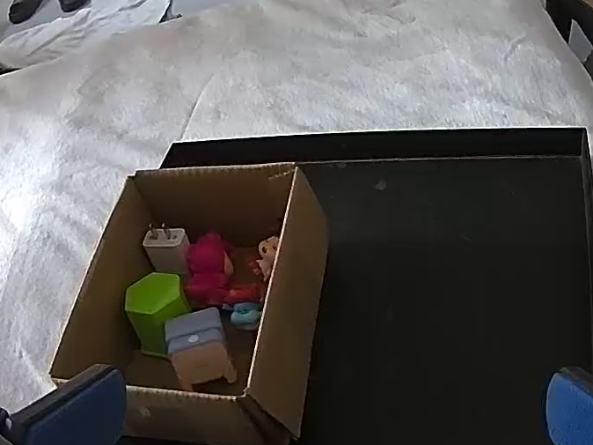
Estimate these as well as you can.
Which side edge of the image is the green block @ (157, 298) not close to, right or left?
right
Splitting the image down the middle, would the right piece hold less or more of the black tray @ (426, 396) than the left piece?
more
